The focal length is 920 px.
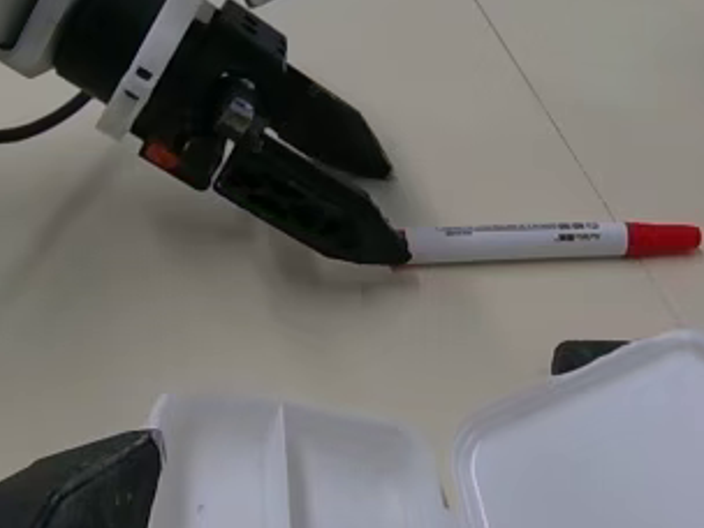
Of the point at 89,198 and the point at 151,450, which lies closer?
the point at 151,450

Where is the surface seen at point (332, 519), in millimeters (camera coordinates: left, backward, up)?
(6, -265, -76)

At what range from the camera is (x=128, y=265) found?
1.184 feet

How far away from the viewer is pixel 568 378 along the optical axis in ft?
0.79

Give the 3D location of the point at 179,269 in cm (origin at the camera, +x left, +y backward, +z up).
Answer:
(6.6, -35.8, -0.3)

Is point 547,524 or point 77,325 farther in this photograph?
point 77,325

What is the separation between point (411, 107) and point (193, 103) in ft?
0.50

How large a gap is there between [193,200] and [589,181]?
175 millimetres

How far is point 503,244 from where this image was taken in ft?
1.20

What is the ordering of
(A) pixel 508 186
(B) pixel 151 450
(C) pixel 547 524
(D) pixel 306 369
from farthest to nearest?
(A) pixel 508 186, (D) pixel 306 369, (C) pixel 547 524, (B) pixel 151 450

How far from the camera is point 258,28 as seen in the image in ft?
1.13

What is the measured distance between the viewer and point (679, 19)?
1.777ft

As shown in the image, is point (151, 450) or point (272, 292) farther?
point (272, 292)

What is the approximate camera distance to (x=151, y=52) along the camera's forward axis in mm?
312

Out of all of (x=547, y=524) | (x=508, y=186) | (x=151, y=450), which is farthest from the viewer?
(x=508, y=186)

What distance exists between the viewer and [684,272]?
36.7 cm

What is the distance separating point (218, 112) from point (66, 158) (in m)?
0.12

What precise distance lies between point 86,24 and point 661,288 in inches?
9.19

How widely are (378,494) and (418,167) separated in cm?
18.3

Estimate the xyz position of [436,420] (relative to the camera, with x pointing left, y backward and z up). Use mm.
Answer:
(-28, -300, -52)

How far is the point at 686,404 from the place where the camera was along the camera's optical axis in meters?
0.20

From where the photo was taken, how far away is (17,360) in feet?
1.06

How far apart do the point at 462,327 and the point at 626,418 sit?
12.5cm
